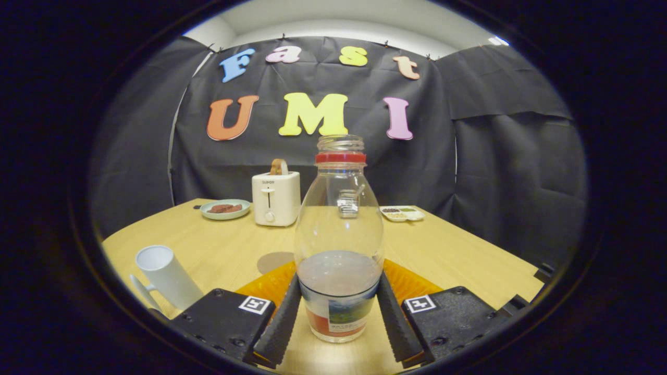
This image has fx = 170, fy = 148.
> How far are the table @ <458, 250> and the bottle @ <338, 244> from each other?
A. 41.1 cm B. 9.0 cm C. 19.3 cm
A
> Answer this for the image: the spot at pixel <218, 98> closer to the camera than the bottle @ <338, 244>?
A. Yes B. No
B
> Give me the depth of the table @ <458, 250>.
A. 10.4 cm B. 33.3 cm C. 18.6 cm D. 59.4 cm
B
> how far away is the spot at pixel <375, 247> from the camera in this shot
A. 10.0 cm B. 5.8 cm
A
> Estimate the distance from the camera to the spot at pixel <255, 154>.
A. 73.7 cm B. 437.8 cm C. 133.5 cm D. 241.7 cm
A
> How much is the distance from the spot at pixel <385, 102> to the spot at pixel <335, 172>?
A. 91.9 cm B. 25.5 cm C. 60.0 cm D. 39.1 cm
A
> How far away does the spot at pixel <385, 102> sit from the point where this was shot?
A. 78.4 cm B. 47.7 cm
A
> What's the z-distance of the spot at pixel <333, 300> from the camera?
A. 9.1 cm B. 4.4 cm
A
